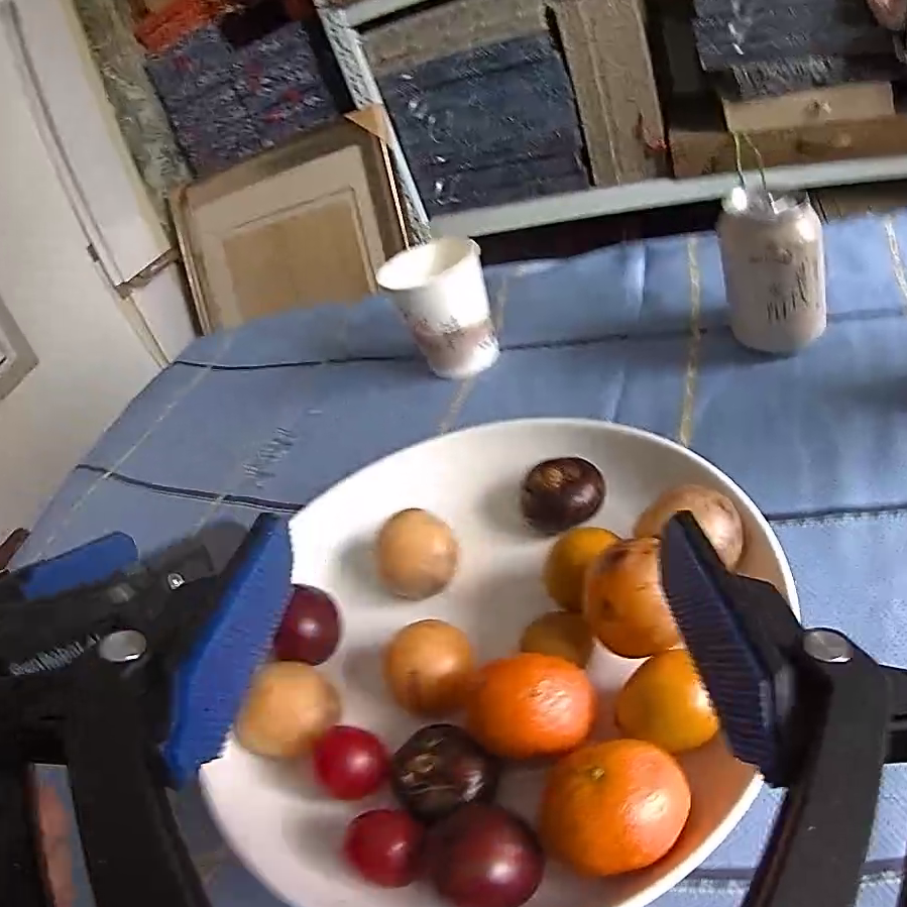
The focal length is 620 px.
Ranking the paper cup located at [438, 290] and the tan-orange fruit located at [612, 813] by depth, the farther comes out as the paper cup.
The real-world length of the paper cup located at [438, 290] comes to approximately 0.101 m.
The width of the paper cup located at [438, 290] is 0.059 m.
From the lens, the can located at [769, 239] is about 0.315 m away.
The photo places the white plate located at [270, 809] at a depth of 0.192 m.
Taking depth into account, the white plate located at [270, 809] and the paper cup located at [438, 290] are 0.318 m apart.
